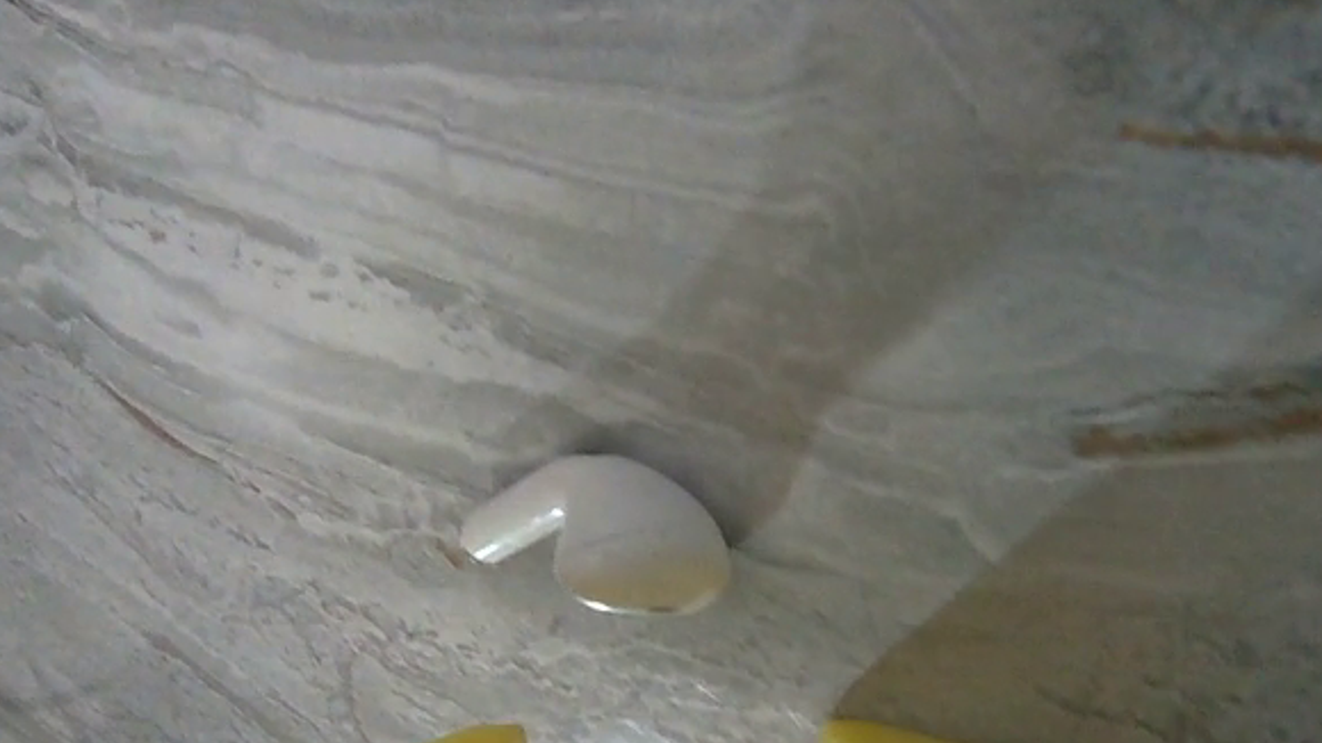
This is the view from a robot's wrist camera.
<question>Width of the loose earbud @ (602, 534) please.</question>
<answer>0.5 inches</answer>
